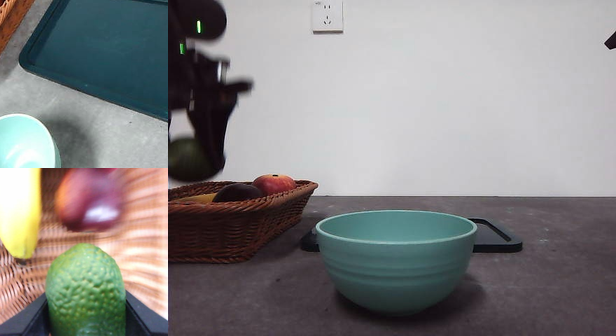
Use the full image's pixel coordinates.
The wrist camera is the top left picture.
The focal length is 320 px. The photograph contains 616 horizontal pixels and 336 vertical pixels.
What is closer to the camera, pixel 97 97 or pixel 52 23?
pixel 97 97

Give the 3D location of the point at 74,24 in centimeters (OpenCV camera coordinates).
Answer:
(-1.4, -8.9, 46.4)

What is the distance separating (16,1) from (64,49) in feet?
0.363

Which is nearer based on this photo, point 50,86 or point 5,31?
point 50,86

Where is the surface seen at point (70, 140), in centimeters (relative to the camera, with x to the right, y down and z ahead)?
(-1.6, 6.8, 38.5)

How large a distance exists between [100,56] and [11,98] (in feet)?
0.459

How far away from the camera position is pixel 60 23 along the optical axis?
0.475m

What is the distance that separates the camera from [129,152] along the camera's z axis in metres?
0.352

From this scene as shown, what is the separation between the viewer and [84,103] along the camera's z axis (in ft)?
1.317

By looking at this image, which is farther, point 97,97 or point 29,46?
point 29,46

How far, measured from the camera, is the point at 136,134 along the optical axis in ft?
1.175

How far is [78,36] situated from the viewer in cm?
45.0

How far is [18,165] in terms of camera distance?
0.392 metres

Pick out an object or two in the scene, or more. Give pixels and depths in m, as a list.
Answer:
- dark green tray [132, 50]: 0.405 m

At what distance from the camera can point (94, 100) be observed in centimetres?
39.8

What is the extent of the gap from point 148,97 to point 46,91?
0.142 m

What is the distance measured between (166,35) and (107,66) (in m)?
0.083

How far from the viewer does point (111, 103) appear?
0.385 meters
